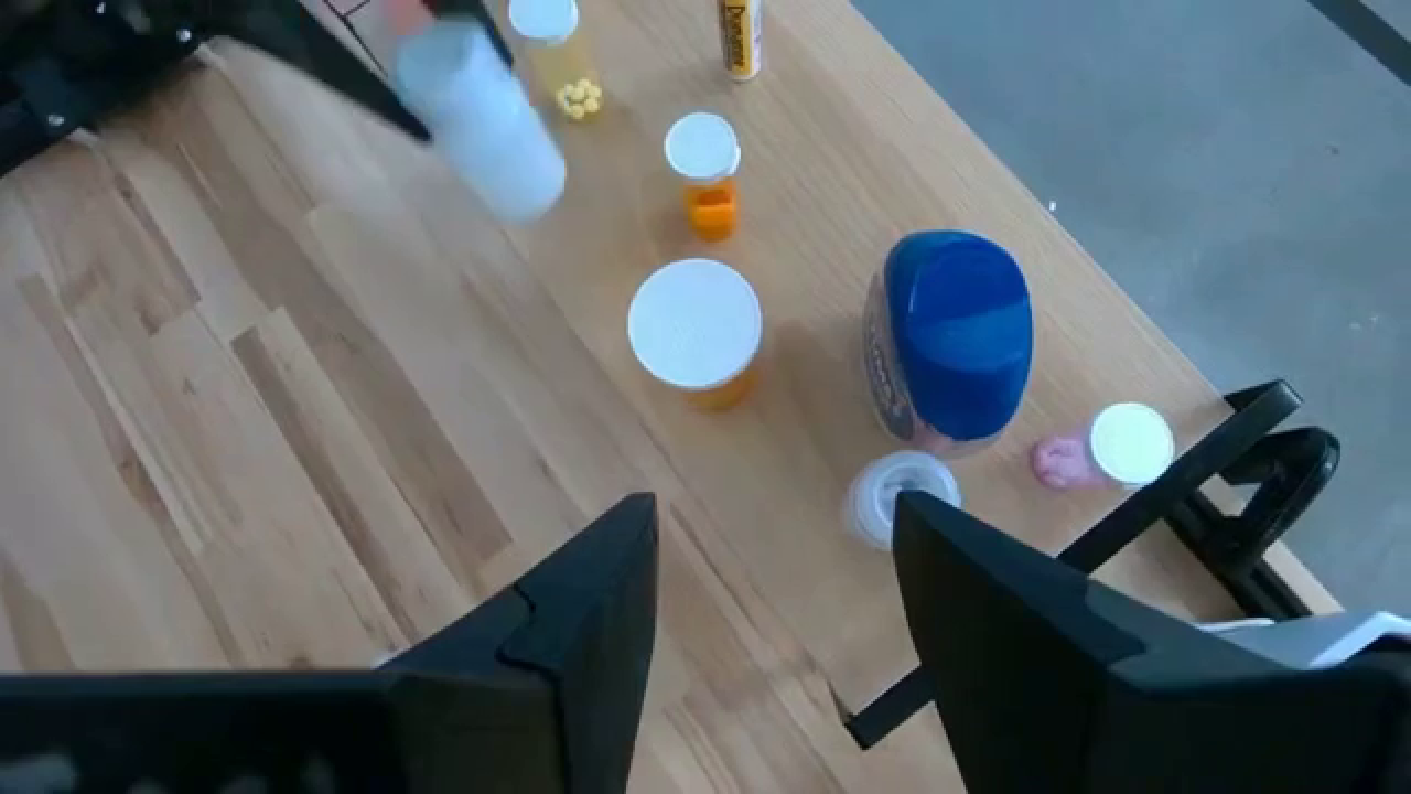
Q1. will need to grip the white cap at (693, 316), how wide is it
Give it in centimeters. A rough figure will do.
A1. about 4 centimeters

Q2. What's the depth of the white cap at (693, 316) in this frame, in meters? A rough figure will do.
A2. about 0.24 meters

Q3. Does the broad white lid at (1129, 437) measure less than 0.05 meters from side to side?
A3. yes

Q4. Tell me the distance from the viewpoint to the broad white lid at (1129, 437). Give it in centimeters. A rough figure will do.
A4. about 23 centimeters

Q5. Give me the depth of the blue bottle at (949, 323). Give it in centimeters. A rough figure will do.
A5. about 21 centimeters

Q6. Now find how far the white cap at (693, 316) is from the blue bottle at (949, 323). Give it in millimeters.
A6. about 83 millimeters

